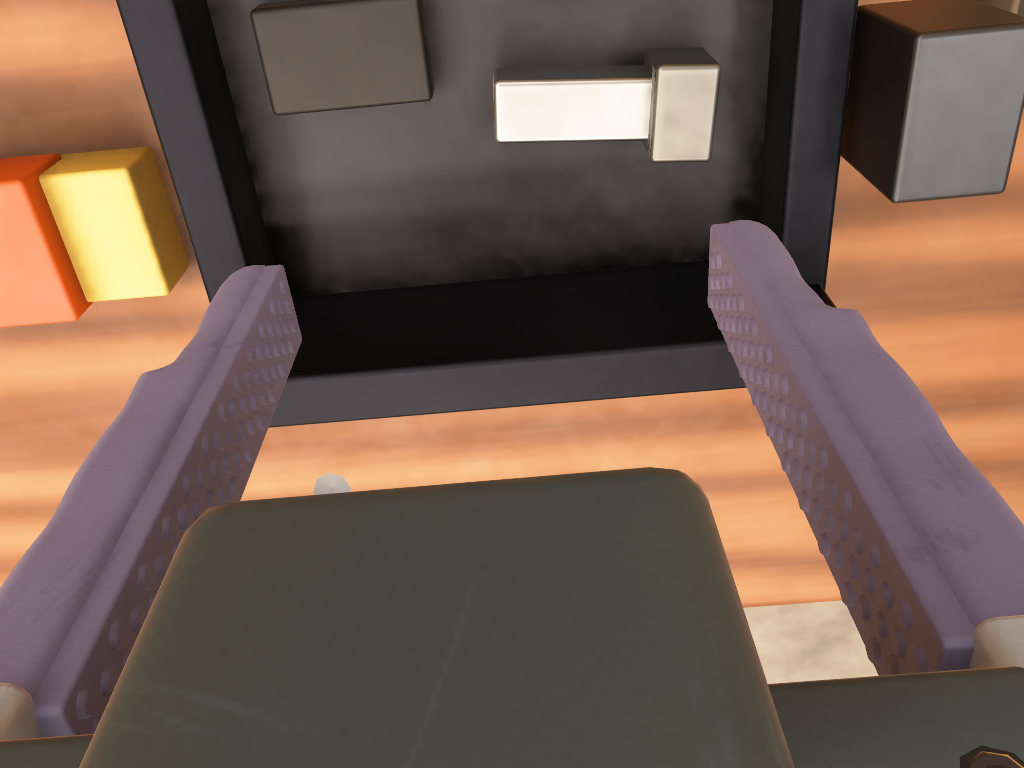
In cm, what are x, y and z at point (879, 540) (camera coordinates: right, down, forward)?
(3.9, 1.6, 9.1)

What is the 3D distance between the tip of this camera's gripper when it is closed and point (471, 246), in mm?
170

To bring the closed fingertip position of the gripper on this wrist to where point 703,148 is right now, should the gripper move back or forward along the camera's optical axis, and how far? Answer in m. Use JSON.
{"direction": "forward", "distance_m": 0.119}

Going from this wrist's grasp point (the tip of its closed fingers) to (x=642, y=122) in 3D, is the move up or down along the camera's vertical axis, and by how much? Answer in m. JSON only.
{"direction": "up", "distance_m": 0.068}

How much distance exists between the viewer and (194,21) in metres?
0.273

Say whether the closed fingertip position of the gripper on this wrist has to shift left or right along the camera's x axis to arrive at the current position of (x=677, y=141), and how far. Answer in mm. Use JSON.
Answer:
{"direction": "right", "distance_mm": 57}

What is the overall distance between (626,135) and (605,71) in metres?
0.022

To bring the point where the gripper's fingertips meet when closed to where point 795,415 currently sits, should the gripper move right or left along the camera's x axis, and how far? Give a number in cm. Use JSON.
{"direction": "right", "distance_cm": 4.0}

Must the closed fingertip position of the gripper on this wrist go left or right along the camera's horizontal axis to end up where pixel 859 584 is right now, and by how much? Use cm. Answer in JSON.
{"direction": "right", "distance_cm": 4.2}

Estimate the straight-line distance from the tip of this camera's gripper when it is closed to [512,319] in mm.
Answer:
142

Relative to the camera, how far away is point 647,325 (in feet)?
0.974

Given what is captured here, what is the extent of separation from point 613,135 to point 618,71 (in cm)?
2.1

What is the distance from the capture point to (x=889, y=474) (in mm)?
96

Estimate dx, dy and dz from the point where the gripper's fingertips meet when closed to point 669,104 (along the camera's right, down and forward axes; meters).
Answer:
(0.053, -0.071, 0.111)

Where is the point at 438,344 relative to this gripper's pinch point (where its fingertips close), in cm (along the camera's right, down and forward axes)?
(-2.3, 0.6, 13.2)

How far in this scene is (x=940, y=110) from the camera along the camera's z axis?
0.818 feet

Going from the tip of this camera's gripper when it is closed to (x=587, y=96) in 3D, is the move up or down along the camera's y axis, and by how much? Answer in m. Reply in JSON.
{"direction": "up", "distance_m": 0.075}

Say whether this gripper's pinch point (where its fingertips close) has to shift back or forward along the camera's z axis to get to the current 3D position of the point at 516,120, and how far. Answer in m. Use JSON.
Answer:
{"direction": "forward", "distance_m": 0.120}

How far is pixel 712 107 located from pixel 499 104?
69mm

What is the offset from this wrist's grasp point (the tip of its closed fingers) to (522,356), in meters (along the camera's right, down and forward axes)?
(0.006, 0.010, 0.120)
